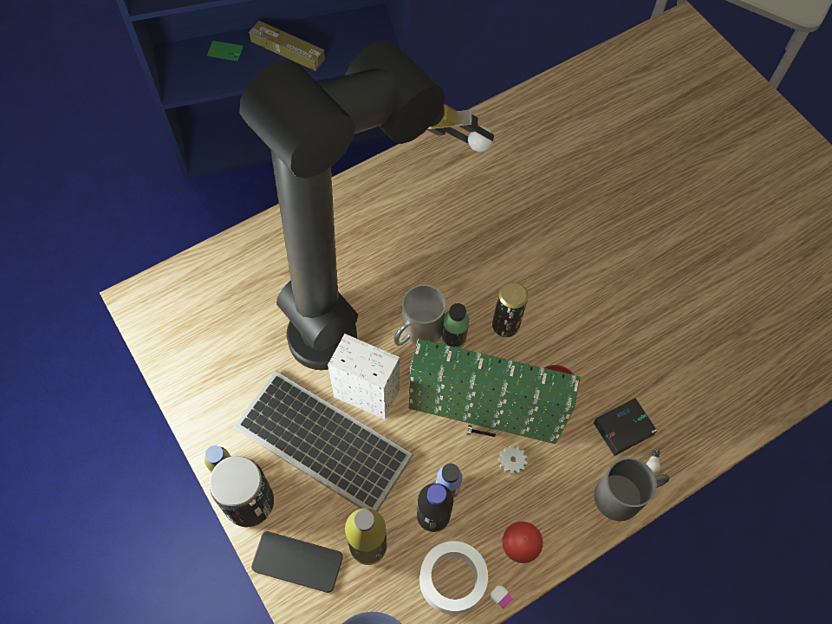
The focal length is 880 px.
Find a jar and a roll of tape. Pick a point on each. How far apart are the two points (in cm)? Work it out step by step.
Jar: pixel (241, 491), depth ≈ 140.4 cm
Roll of tape: pixel (468, 557), depth ≈ 146.3 cm
Gap in the image plane ≈ 38.4 cm
Depth gap = 146.3 - 140.4 = 5.9 cm
Distance = √(gap in the image plane² + depth gap²) = √(38.4² + 5.9²) = 38.9 cm
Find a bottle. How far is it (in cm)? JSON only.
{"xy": [451, 477], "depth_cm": 146.3}
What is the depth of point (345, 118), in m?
1.078
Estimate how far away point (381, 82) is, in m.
1.188
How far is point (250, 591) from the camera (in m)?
2.093
